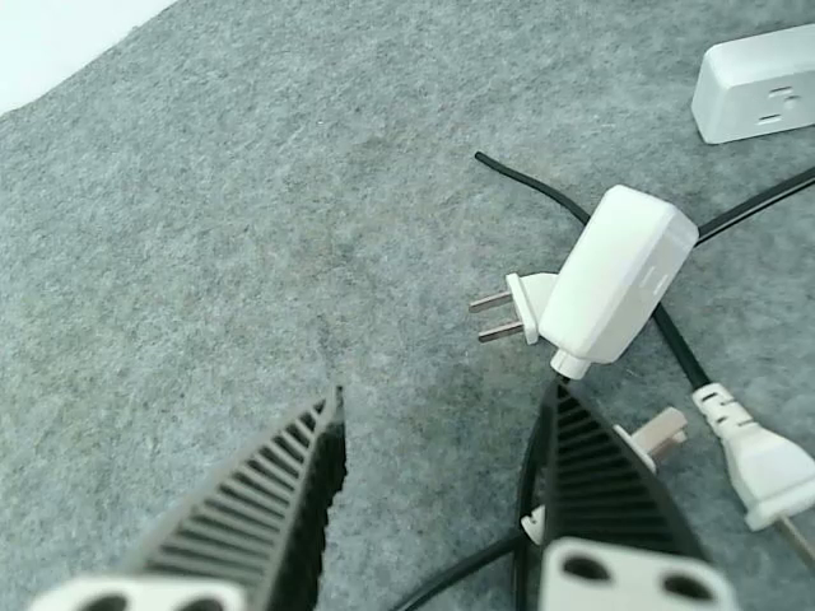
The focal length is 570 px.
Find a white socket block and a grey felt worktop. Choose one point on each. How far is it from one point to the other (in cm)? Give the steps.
White socket block: pixel (760, 94), depth ≈ 18.7 cm
Grey felt worktop: pixel (192, 192), depth ≈ 28.8 cm
Gap across the image ≈ 22.2 cm
Depth gap = 28.8 - 18.7 = 10.1 cm
Straight-line distance = sqrt(gap across the image^2 + depth gap^2) = sqrt(22.2^2 + 10.1^2) = 24.4 cm
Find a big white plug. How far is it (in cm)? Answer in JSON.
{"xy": [619, 281], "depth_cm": 15.7}
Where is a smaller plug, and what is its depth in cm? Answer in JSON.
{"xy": [753, 461], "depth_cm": 15.2}
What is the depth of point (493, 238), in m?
0.22
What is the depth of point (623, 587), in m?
0.07
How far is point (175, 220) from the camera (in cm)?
28.3
